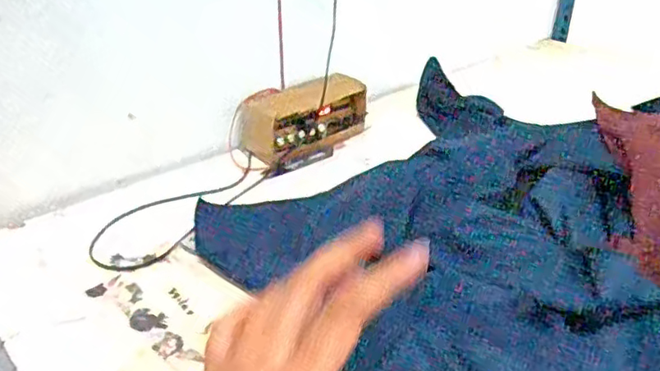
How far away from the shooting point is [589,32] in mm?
1222

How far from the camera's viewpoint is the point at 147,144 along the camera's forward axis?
2.547 ft

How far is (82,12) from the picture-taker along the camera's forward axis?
57.8 cm

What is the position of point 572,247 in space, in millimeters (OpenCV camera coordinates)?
(210, 54, 505)

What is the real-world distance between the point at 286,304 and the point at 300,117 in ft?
1.841

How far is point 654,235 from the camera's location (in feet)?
1.644

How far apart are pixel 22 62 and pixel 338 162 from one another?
1.363 feet

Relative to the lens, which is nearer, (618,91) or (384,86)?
(384,86)

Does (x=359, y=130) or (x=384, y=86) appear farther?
(x=384, y=86)

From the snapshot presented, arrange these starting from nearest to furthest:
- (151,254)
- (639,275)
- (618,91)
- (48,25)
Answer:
(639,275)
(48,25)
(151,254)
(618,91)

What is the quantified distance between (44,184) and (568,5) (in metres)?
1.065

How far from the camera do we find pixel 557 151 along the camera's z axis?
0.599 metres

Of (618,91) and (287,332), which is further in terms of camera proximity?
(618,91)

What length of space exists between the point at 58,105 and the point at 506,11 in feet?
3.154

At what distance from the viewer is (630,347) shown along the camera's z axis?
425 millimetres

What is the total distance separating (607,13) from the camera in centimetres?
120.2

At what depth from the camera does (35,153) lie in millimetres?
626

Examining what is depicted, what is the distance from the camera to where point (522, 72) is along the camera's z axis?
44.19 inches

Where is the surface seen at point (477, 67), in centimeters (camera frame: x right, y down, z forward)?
(27.9, -22.3, 110.3)

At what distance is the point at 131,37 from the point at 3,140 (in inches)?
7.15

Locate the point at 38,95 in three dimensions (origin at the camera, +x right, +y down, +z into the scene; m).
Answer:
(-0.291, -0.090, 0.582)

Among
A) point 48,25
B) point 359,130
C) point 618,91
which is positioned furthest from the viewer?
point 618,91

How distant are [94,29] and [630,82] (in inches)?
38.43
